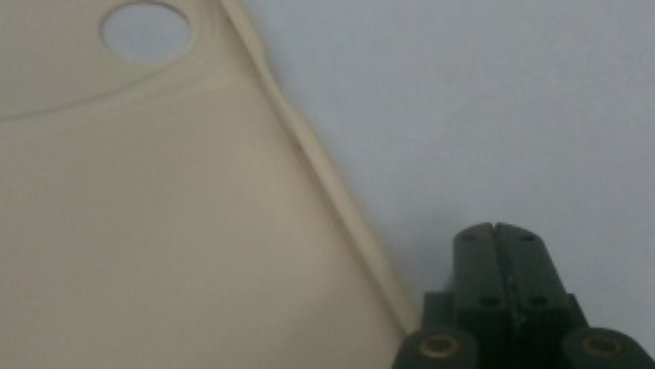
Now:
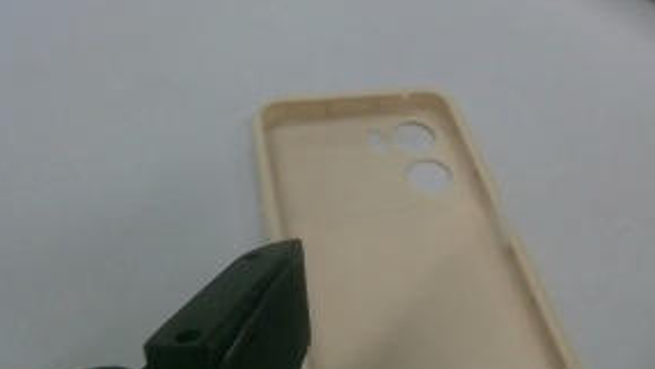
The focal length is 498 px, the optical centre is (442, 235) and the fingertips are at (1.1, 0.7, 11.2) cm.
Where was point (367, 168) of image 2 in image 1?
[20, 23]
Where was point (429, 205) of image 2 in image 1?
[147, 80]
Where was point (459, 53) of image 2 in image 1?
out of view
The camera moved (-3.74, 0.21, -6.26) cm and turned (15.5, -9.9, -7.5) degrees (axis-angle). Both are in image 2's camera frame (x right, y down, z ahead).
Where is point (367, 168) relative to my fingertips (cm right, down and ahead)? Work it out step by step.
Same point in image 1: (20, 23)
Lens distortion: small
With the camera's turn undone = (20, 23) rotated by (-15.5, 9.9, 7.5) degrees = (191, 145)
Shift in x = 191 - 367 = -176 px
Pixels from centre = 191 - 442 = -251 px
Depth = (focal length * move right - pixels from centre * move ahead) / shift = (498 * (-3.74) - (-251) * (-6.26)) / (-176) = (-1862.52 - 1571.26) / (-176) = -3433.78 / (-176) = 19.5 cm
Right of the camera = (x - centre x) * depth / focal length = (367 - 442) * 19.5 / 498 = -2.9 cm
Down from the camera = (y - centre y) * depth / focal length = (168 - 235) * 19.5 / 498 = -2.6 cm
Offset = (right, down, depth) - fingertips = (-2.9, -2.6, 19.5) - (1.1, 0.7, 11.2) = (-4.0, -3.3, 8.3) cm
Would the fingertips close on that exact spot? no
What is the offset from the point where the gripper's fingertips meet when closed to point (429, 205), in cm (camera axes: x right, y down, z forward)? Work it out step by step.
Same point in image 1: (147, 80)
Lens distortion: small
With the camera's turn undone = (147, 80) rotated by (-15.5, 9.9, 7.5) degrees = (276, 199)
Shift in x = 276 - 429 = -153 px
Pixels from centre = 276 - 442 = -166 px
Depth = (focal length * move right - pixels from centre * move ahead) / shift = (498 * (-3.74) - (-166) * (-6.26)) / (-153) = (-1862.52 - 1039.16) / (-153) = -2901.68 / (-153) = 19.0 cm
Right of the camera = (x - centre x) * depth / focal length = (429 - 442) * 19.0 / 498 = -0.5 cm
Down from the camera = (y - centre y) * depth / focal length = (205 - 235) * 19.0 / 498 = -1.1 cm
Offset = (right, down, depth) - fingertips = (-0.5, -1.1, 19.0) - (1.1, 0.7, 11.2) = (-1.6, -1.8, 7.8) cm
Would the fingertips close on that exact spot? no
